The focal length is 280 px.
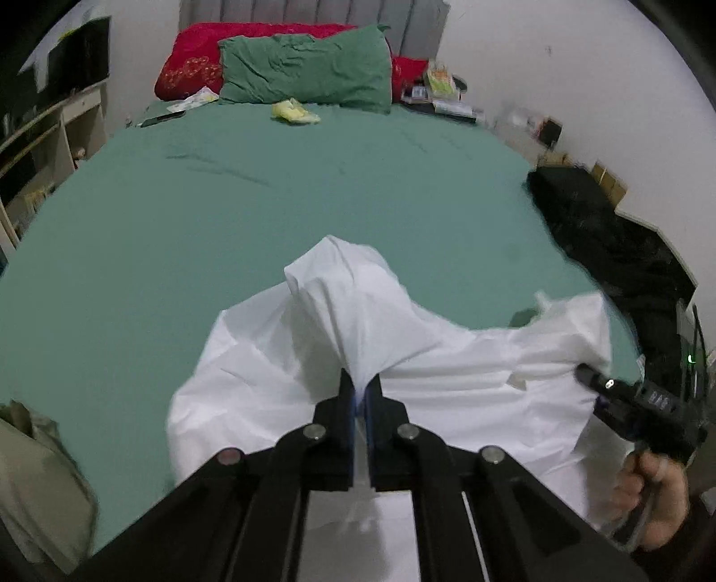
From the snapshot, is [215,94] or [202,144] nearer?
[202,144]

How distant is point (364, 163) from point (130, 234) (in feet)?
1.27

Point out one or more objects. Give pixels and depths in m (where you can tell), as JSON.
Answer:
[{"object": "green bed", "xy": [224, 193], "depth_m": 0.328}, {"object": "green pillow", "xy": [309, 67]}, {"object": "large white garment", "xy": [278, 376], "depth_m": 0.162}]

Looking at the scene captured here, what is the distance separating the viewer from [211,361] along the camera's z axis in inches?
6.61

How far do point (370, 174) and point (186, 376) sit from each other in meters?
0.39

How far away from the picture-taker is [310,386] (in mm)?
159

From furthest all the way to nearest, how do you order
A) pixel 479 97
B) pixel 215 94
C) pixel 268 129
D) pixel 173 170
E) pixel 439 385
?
pixel 479 97 > pixel 215 94 > pixel 268 129 > pixel 173 170 > pixel 439 385

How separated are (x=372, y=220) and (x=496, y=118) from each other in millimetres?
2045

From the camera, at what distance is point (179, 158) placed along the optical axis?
0.39 m

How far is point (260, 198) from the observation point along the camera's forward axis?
0.33 meters

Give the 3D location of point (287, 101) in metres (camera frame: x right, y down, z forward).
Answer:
(-0.173, -0.512, 0.546)

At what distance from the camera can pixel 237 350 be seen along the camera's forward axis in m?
0.17

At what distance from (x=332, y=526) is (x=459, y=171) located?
61.2 cm

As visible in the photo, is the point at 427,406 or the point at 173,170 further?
the point at 173,170

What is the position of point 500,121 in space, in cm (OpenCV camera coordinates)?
(108.9, -137.2, 153.3)

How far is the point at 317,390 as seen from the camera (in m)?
0.16

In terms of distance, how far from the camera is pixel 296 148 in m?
0.45

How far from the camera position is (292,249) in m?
0.28
